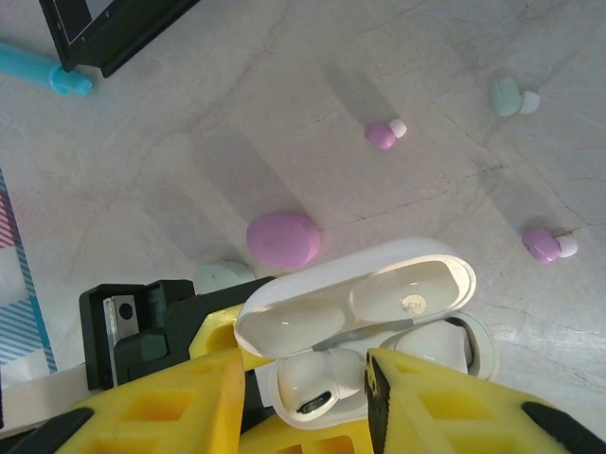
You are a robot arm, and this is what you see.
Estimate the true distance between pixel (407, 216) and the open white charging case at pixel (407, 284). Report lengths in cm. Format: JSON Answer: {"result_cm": 18.3}
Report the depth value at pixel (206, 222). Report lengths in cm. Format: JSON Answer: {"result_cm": 35.5}
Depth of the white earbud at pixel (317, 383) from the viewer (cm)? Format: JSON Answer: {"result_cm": 9.8}
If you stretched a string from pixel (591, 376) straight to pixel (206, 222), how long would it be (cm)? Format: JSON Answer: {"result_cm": 31.2}
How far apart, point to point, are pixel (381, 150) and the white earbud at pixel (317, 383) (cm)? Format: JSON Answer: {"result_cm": 19.6}
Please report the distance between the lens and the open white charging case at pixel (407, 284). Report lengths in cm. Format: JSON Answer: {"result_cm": 8.7}
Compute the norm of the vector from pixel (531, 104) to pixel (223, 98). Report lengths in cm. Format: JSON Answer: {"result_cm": 22.7}
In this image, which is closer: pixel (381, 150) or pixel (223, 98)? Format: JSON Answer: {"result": "pixel (381, 150)"}
